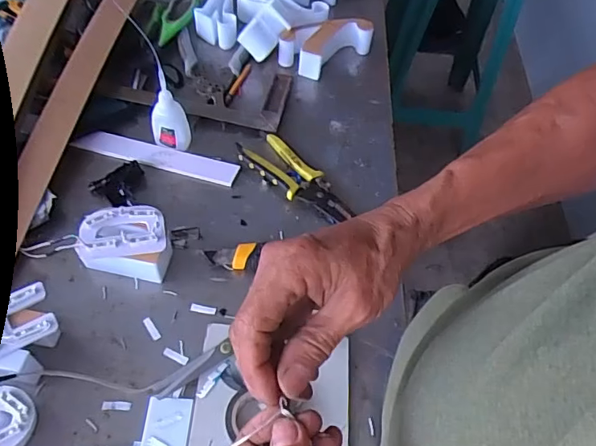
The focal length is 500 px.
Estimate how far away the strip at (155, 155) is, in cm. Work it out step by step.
Edge pixels: (81, 138), (236, 176)
Physical size ~ 19.4 cm
Size in pixels = sqrt((236 - 81)**2 + (176 - 138)**2) = 160 px
Depth = focal length * physical size / size in pixels = 500 * 19.4 / 160 = 60.6 cm
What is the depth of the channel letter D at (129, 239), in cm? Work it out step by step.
Edge pixels: (75, 246), (171, 246)
Physical size ~ 10.0 cm
Size in pixels = 171 - 75 = 96 px
Depth = focal length * physical size / size in pixels = 500 * 10.0 / 96 = 52.1 cm
